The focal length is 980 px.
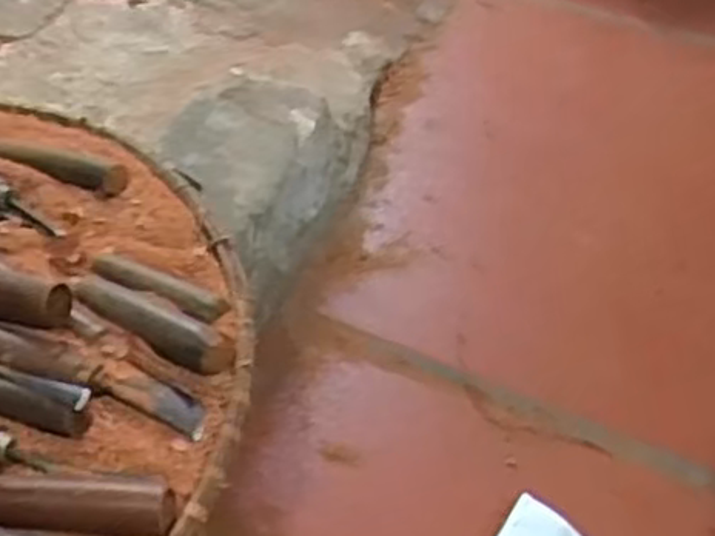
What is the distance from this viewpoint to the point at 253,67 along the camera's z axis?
32.82 inches

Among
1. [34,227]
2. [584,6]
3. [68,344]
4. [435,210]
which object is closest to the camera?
[68,344]

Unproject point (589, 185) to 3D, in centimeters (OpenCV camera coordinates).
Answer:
(18.9, -6.7, 80.8)

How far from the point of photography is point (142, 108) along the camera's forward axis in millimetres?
825

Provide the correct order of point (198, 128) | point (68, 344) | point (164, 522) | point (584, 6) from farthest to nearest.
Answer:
point (584, 6) → point (198, 128) → point (68, 344) → point (164, 522)

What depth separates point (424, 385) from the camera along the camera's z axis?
0.692 metres

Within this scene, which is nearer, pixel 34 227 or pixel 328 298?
pixel 34 227

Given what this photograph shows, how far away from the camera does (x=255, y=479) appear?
63.4 centimetres

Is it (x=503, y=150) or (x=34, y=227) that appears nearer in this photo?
(x=34, y=227)

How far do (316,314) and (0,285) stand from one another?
24.8cm

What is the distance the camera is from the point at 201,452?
1.669 ft

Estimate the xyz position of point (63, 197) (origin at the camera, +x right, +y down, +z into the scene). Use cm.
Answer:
(-19.3, -4.6, 64.0)

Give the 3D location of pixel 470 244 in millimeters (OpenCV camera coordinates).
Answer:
(89, -19, 780)

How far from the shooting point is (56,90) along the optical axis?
2.846 feet

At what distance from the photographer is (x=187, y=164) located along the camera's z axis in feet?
2.257

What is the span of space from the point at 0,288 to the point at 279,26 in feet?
1.601

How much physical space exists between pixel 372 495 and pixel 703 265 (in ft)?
1.075

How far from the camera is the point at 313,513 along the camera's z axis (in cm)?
62.2

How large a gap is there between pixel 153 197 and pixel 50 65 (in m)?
0.319

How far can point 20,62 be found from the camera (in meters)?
0.895

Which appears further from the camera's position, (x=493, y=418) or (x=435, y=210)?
(x=435, y=210)

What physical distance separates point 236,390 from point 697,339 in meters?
0.376

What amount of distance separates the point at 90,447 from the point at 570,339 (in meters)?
0.379
